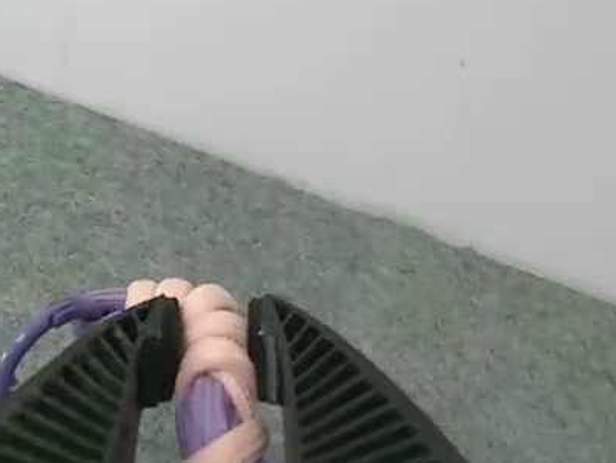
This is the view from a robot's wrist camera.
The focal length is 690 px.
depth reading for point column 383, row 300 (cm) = 42.3
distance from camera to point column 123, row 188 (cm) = 40.4
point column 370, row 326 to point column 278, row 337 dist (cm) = 30.0
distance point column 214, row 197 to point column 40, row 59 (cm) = 14.7
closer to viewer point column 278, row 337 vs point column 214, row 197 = point column 278, row 337
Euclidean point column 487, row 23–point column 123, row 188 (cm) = 22.9
